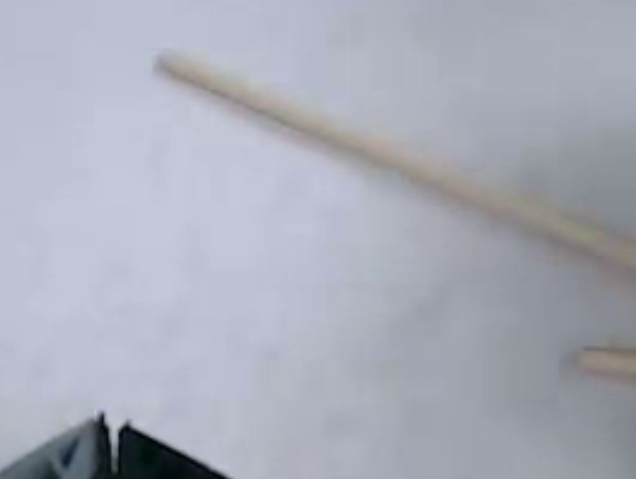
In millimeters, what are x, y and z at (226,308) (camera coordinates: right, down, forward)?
(-19, 14, 225)

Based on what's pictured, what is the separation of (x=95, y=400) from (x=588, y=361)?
0.094 meters

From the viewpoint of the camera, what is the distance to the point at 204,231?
23.5 centimetres

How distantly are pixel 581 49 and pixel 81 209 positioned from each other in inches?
4.56

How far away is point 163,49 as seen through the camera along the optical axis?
0.869 feet

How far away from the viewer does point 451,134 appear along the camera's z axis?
244 millimetres

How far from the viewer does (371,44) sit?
26.0cm

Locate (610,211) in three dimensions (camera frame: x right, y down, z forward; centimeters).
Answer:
(5.8, -0.6, 23.2)

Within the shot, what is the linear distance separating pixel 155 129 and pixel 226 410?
7.2 centimetres

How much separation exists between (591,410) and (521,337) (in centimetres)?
1.8

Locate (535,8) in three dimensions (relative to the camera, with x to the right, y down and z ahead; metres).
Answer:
(0.049, -0.053, 0.262)

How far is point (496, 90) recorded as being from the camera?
25.0cm

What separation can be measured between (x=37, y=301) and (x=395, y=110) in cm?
8.9

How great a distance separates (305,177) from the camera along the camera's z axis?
241 mm

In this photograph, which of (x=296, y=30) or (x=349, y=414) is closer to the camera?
(x=349, y=414)

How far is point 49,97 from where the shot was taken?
259 millimetres

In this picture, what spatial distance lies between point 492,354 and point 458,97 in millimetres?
62

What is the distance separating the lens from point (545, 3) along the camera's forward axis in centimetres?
26.3

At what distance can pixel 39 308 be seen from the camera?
228 mm
